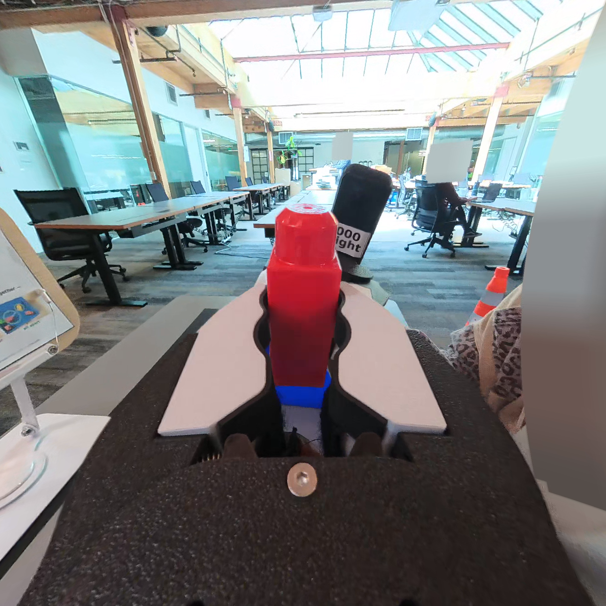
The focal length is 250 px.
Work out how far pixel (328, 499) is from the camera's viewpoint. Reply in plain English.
It's about 4.7 centimetres away.
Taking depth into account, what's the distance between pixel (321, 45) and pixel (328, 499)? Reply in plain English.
Looks like 676.8 centimetres.
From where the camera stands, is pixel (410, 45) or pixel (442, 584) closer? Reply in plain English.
Pixel (442, 584) is closer to the camera.
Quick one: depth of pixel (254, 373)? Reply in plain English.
Roughly 7.7 centimetres from the viewpoint.
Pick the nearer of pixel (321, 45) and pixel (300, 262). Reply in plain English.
That would be pixel (300, 262).
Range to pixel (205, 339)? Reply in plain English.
Depth: 9.0 centimetres.
